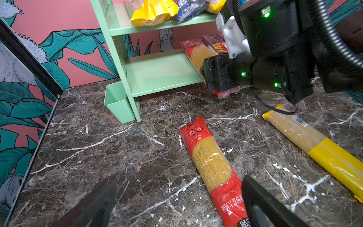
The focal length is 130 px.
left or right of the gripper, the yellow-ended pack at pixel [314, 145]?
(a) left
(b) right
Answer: b
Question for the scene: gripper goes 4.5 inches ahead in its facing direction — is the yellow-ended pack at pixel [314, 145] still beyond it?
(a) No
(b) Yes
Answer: b
